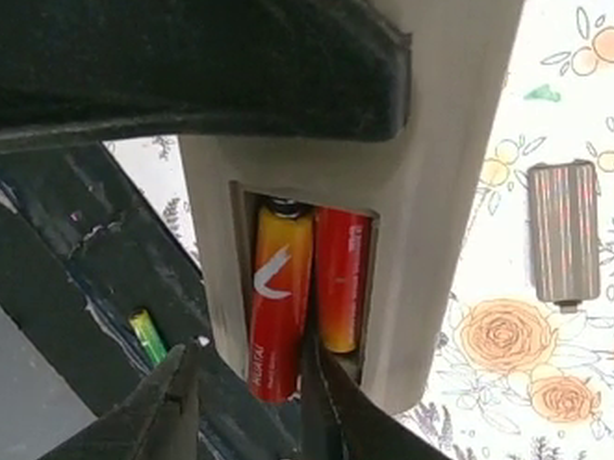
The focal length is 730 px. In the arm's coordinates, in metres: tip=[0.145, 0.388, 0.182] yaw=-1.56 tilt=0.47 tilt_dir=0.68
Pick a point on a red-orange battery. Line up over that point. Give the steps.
Red-orange battery: pixel (282, 258)
Where the gripper would land: (249, 359)
Gap right in the image ≈ 0.009 m
Gap up in the image ≈ 0.030 m
Image right, in the arm's axes = (cos(yaw), sin(yaw)) = (cos(-1.56), sin(-1.56)) = (0.011, -1.000)
Image up, in the arm's axes = (-sin(yaw), cos(yaw)) = (1.000, 0.011)
Move = gap right × image right + gap up × image up = 0.009 × (0.011, -1.000) + 0.030 × (1.000, 0.011) = (0.030, -0.009) m
New position = tip + move = (0.145, 0.388) + (0.030, -0.009) = (0.175, 0.379) m
Length of the move = √(0.030² + (-0.009)²) = 0.031 m
Lined up already (within 0.02 m)? 0.031 ≥ 0.02, so no
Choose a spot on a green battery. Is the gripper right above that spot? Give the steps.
Green battery: pixel (141, 323)
Where the gripper would land: (249, 359)
Gap right in the image ≈ -0.114 m
Gap up in the image ≈ -0.119 m, after correcting for the viewing angle (in raw pixels, the point is above the landing spot)
Image right, in the arm's axes = (cos(yaw), sin(yaw)) = (cos(-1.56), sin(-1.56)) = (0.011, -1.000)
Image up, in the arm's axes = (-sin(yaw), cos(yaw)) = (1.000, 0.011)
Move = gap right × image right + gap up × image up = -0.114 × (0.011, -1.000) + (-0.119) × (1.000, 0.011) = (-0.120, 0.113) m
New position = tip + move = (0.145, 0.388) + (-0.120, 0.113) = (0.025, 0.501) m
Length of the move = √((-0.120)² + 0.113²) = 0.165 m
Lined up (within 0.02 m)? 0.165 ≥ 0.02, so no
